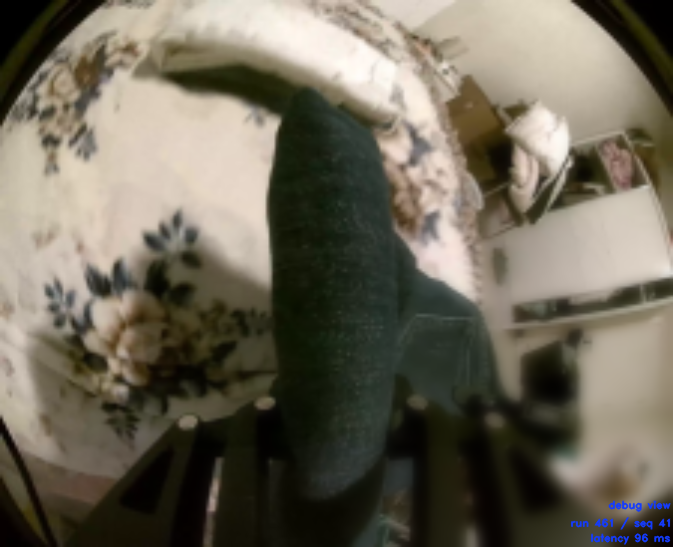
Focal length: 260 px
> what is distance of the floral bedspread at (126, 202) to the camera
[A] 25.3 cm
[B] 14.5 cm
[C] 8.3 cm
B
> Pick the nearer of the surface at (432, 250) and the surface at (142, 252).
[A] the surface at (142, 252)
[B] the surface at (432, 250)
A
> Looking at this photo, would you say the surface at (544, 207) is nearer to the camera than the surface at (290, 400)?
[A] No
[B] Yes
A
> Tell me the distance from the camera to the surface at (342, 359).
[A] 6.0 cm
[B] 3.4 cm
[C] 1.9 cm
A
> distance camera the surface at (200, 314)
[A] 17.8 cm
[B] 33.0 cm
A
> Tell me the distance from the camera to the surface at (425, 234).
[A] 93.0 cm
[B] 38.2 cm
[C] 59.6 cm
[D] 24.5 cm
B
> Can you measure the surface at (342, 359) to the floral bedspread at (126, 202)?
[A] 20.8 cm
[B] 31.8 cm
A
